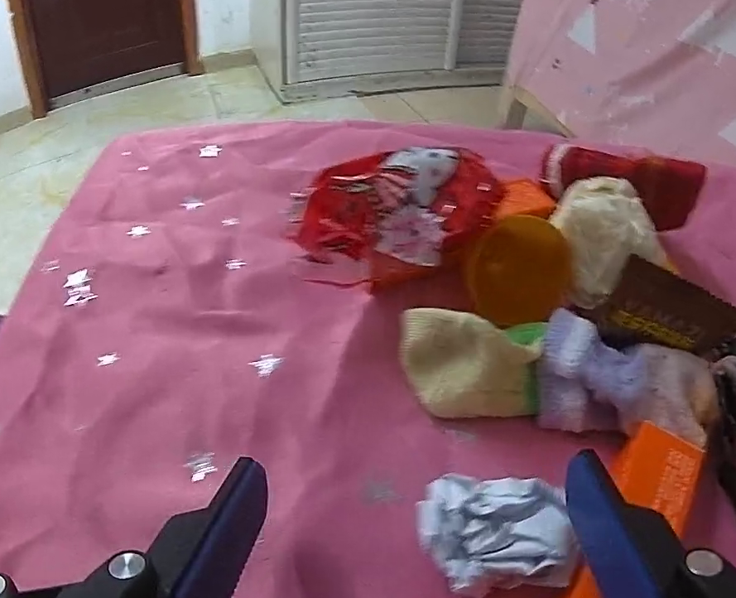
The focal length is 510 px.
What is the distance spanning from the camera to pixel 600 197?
18.1cm

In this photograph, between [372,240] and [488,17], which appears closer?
[372,240]

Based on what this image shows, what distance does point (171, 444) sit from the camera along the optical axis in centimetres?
15.1

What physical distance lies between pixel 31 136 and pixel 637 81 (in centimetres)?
239.4

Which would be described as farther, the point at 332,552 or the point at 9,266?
the point at 9,266

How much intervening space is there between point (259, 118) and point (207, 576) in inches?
78.94

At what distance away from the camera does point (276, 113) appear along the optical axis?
75.38 inches

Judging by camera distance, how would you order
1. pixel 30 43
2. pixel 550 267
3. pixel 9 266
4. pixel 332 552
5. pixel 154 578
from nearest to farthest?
pixel 154 578
pixel 332 552
pixel 550 267
pixel 9 266
pixel 30 43

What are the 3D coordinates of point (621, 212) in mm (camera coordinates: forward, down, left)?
(177, -35, -97)

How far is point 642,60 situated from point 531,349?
135.7 centimetres

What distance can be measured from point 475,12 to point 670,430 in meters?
2.28

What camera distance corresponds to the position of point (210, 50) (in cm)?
222.9

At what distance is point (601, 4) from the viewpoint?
117.6 cm

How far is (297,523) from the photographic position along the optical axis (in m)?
0.14

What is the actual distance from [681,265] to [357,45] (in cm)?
197.1

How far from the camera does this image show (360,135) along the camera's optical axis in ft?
0.96

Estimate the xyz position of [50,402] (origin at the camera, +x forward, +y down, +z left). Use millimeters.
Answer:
(157, 35, 117)

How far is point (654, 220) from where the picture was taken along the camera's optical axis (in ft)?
0.65

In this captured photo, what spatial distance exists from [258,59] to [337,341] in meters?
2.35

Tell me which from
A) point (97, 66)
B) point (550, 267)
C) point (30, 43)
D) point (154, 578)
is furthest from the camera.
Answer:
point (97, 66)

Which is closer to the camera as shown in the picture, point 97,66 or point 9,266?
point 9,266

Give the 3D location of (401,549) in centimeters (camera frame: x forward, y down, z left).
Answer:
(13.1, 7.0, -0.9)

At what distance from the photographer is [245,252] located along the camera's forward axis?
8.53 inches
